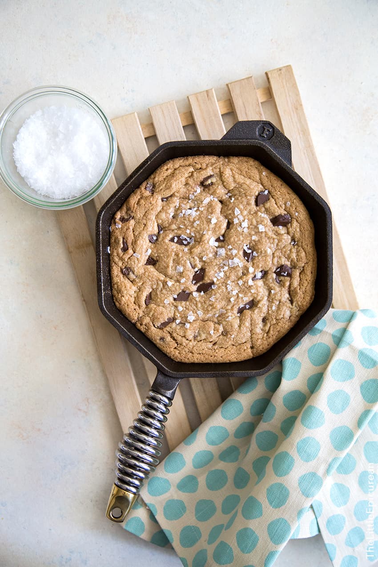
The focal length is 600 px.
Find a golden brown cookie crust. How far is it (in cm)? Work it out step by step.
Pixel: (214, 264)
Endpoints: (164, 164), (261, 352)
Size in pixels = √((261 − 164)² + (352 − 164)²) = 212 px
Actual size ≈ 18.2 cm
Depth = focal length × actual size ÷ size in pixels = 600 × 18.2 ÷ 212 = 51.5 cm
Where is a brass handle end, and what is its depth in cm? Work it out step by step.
Pixel: (119, 504)
Endpoints: (114, 521), (124, 490)
Size in pixels = √((124 − 114)² + (521 − 490)²) = 33 px
Actual size ≈ 2.8 cm
Depth = focal length × actual size ÷ size in pixels = 600 × 2.8 ÷ 33 = 50.9 cm
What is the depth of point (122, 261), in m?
0.518
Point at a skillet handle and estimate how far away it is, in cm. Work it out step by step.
Pixel: (140, 448)
Endpoints: (113, 520), (167, 376)
Size in pixels = √((167 − 113)² + (520 − 376)²) = 154 px
Actual size ≈ 13.1 cm
Depth = focal length × actual size ÷ size in pixels = 600 × 13.1 ÷ 154 = 51.0 cm
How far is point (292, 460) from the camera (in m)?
0.508
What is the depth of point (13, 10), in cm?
57.3
